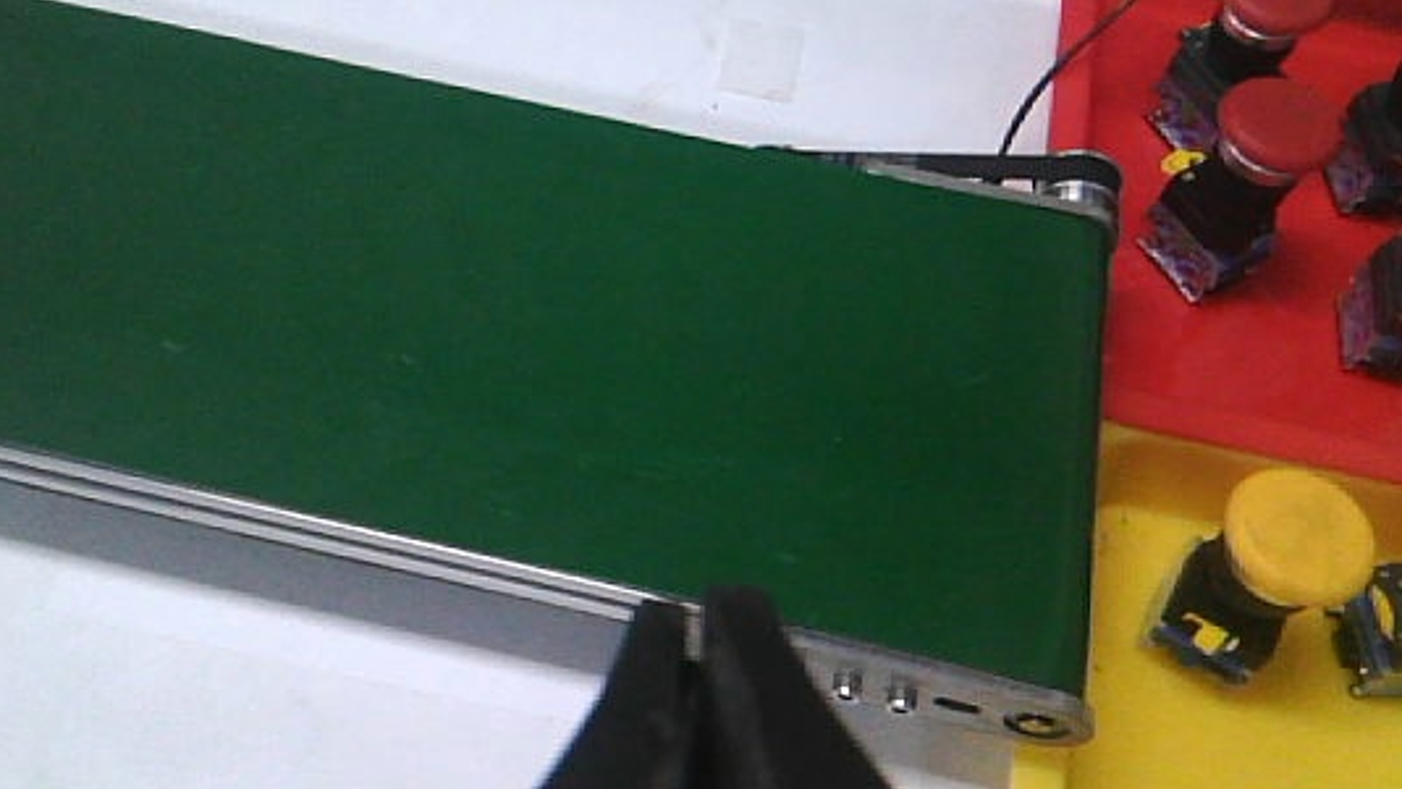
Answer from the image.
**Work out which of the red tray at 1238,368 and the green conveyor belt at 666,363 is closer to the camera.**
Looks like the green conveyor belt.

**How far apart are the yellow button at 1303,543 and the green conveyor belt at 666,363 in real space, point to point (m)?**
About 0.170 meters, straight-line.

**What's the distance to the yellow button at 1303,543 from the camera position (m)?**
Roughly 0.328 meters from the viewpoint.

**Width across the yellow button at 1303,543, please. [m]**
roughly 0.036 meters

